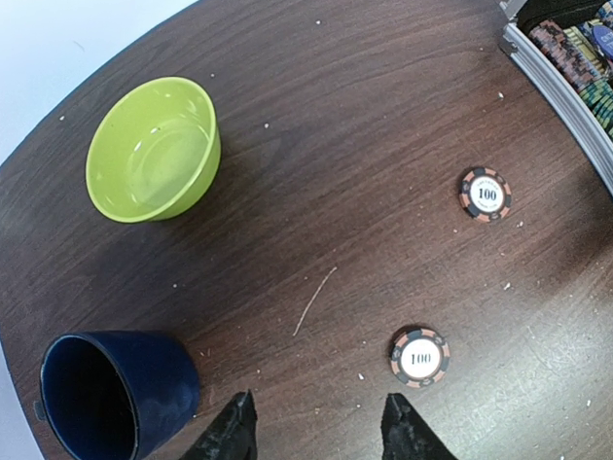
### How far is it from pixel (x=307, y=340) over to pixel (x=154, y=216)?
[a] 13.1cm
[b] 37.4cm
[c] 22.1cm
a

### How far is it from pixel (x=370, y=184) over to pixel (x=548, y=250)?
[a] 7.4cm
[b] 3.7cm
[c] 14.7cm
c

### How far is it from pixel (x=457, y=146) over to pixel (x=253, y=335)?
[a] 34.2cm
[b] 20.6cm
b

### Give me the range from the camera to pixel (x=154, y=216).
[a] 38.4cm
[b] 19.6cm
b

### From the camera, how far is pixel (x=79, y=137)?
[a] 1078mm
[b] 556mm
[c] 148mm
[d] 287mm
d

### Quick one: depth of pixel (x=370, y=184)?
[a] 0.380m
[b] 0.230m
b

